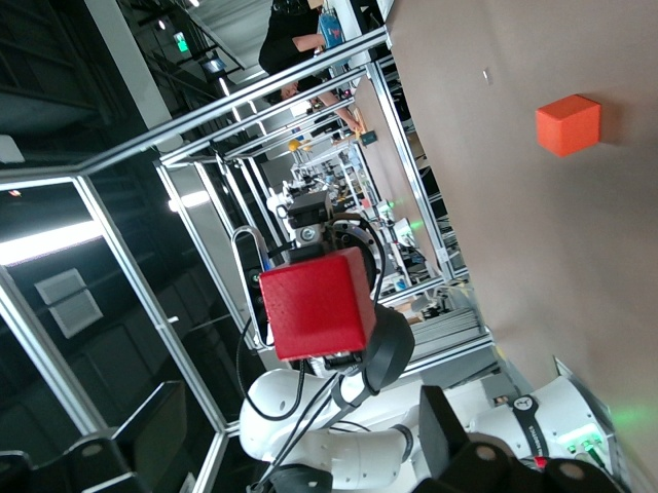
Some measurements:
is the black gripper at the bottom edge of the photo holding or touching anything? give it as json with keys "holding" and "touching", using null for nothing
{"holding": null, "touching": null}

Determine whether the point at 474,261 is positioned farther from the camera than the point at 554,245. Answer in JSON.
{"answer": true}

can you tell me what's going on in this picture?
it's a sideways view of a robotics lab, with a white robot arm that has a red box-shaped part on its end, a plain tabletop with an orange-red cube on it, metal framing and a person in dark clothes in the background.

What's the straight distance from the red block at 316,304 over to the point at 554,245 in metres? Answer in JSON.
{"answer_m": 0.610}

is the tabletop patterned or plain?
plain, no pattern

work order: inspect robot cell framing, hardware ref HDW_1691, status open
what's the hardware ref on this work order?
the hardware ref is HDW_1691.

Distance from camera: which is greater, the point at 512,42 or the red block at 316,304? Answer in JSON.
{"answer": "point at 512,42"}

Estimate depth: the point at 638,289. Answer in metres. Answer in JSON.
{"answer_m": 0.508}

